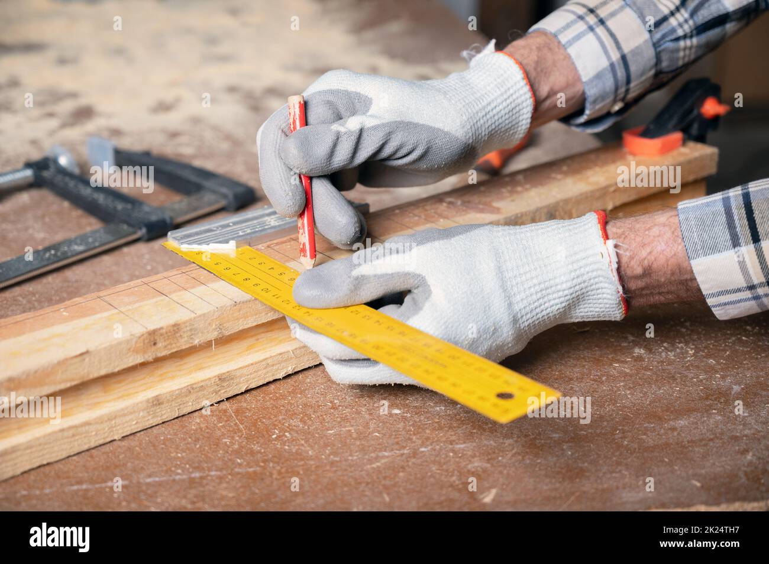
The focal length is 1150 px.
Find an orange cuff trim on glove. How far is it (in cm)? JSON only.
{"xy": [614, 266], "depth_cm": 70.7}
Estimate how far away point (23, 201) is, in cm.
101.1
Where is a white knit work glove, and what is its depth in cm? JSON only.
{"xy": [468, 288], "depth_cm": 68.0}
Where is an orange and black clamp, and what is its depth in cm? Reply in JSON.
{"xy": [679, 120], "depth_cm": 97.2}
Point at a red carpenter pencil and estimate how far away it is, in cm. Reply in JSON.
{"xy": [307, 184], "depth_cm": 72.9}
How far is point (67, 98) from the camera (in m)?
1.22
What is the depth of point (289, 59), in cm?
131.0
